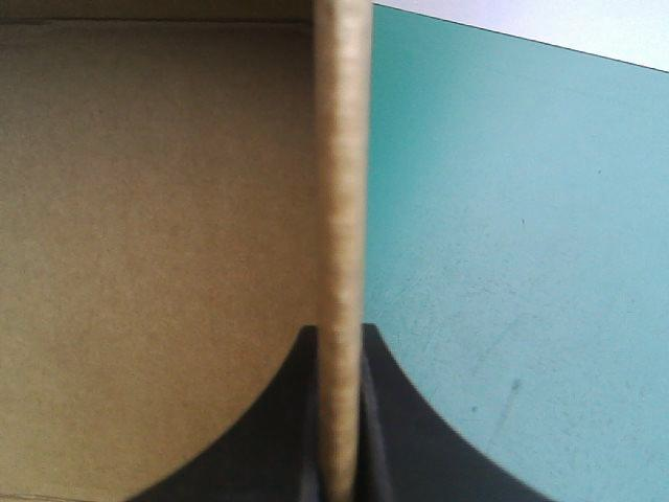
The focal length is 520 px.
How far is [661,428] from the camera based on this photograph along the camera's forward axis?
0.38m

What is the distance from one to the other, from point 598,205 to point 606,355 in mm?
135

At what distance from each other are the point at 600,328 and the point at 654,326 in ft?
0.13

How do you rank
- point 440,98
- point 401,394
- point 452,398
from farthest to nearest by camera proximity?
point 440,98
point 452,398
point 401,394

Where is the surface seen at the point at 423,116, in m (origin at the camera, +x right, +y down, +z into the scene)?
(0.094, -0.115, 0.539)

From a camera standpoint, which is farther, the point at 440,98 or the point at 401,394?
the point at 440,98

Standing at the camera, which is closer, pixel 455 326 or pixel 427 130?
pixel 455 326

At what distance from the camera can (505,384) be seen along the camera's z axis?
1.341ft

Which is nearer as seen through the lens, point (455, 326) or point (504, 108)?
point (455, 326)

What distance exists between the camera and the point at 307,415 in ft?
0.27

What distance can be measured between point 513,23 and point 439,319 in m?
0.35

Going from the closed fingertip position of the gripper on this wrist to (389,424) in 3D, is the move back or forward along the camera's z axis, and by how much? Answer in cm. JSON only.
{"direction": "back", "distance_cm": 4.4}

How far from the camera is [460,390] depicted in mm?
412

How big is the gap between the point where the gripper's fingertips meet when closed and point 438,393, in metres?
0.32

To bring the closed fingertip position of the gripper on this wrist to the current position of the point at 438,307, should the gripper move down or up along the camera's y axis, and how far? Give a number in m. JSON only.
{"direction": "down", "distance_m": 0.038}

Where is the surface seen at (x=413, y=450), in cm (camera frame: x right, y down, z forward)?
(1.1, 3.1, 7.1)

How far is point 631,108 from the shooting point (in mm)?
509

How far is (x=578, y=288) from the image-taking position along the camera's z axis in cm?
43.6

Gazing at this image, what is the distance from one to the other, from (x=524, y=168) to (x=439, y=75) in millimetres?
143

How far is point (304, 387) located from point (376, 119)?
1.578 feet

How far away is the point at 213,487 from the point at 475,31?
602 millimetres

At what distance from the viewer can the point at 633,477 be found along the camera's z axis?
0.37 meters

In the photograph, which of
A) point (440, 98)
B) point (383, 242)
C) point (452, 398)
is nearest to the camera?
point (452, 398)

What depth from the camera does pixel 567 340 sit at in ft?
1.37

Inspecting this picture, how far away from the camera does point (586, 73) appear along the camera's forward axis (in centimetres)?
53.5

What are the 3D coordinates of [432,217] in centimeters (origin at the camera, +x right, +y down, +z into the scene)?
(9.3, -0.9, 48.6)

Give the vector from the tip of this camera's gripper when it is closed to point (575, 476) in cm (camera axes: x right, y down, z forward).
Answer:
(17.2, 14.7, 25.1)
